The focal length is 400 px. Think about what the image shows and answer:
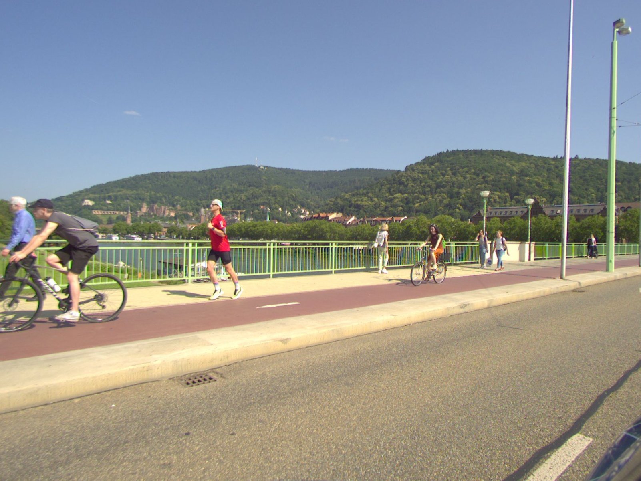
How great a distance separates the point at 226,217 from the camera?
7730 mm

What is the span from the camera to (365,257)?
14.1 m

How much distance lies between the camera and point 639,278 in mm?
16291

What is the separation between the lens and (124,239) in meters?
8.85

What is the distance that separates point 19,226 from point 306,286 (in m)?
5.97

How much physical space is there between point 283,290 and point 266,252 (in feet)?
7.59

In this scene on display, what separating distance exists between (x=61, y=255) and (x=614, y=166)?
69.1 feet

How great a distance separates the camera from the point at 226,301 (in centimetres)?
765

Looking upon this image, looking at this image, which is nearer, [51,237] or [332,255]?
[51,237]

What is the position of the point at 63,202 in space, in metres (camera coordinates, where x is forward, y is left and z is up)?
(5.36, 3.51, 0.50)

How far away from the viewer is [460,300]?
8.59m

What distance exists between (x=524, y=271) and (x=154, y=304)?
1410 centimetres

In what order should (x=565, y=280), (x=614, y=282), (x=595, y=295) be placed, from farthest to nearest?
(x=614, y=282) > (x=565, y=280) > (x=595, y=295)

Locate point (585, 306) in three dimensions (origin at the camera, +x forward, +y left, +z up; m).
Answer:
(9.30, -6.13, -1.48)

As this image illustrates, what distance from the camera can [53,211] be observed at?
17.3 ft

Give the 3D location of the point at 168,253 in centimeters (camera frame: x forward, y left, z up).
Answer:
(951, 364, -31)

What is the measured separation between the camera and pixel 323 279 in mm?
11334

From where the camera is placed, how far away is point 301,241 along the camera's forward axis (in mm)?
12154

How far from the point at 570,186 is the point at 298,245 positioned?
9.75 meters

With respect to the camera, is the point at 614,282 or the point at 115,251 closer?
the point at 115,251

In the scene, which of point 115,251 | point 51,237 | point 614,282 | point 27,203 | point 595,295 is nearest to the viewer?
point 51,237

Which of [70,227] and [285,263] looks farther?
[285,263]

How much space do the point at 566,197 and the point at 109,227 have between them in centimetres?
1433
